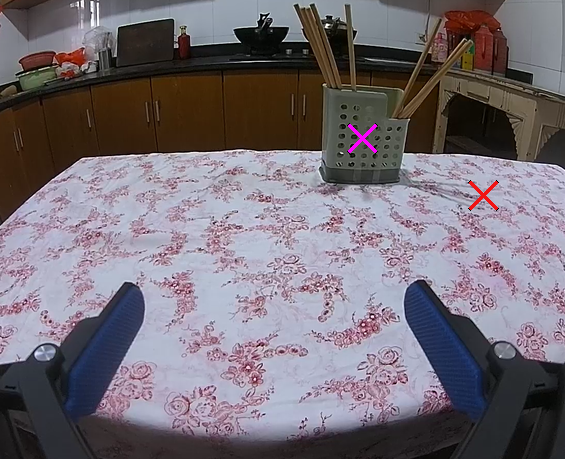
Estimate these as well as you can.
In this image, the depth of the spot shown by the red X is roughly forty-six centimetres.
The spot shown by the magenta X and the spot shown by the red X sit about twenty-four centimetres from each other.
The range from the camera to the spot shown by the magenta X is forty-four centimetres.
